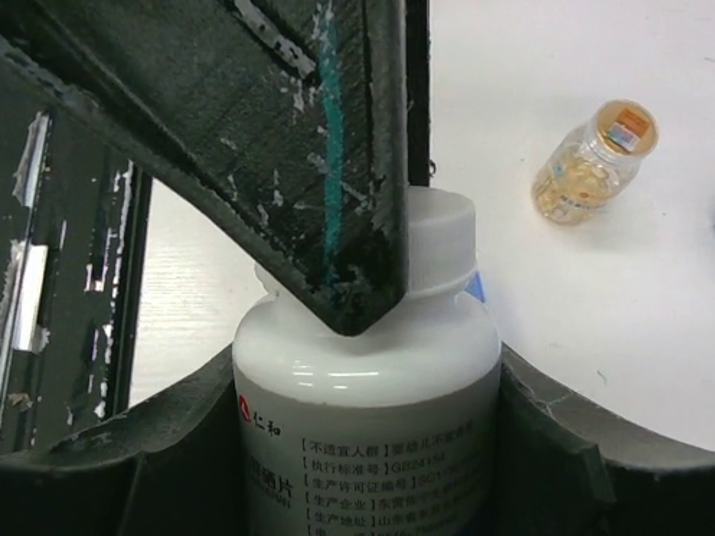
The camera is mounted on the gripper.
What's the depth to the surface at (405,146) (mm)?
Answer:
It's 72 mm away.
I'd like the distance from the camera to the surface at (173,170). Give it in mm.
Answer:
73 mm, roughly.
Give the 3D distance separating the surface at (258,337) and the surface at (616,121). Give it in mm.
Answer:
Roughly 299 mm.
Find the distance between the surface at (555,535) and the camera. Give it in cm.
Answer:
I'd say 7.3 cm.
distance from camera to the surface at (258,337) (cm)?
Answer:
About 9.5 cm from the camera.
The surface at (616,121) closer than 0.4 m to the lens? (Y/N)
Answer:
Y
